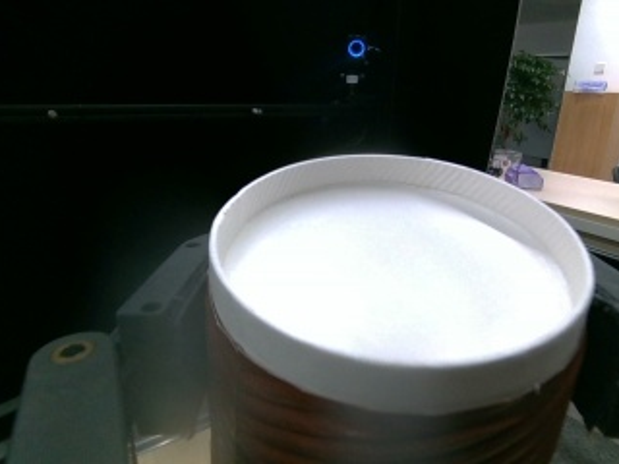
Between the point at [327, 58] and the point at [600, 157], the object deeper in the scene is the point at [600, 157].
Between the point at [157, 319] and the point at [269, 60], the more distant from the lens is the point at [269, 60].
The depth of the point at [561, 82] is 13.0ft.
By my estimate, the point at [618, 217] is 4.0ft from the camera.
The camera sees the point at [215, 178] at a depth of 4.3ft.
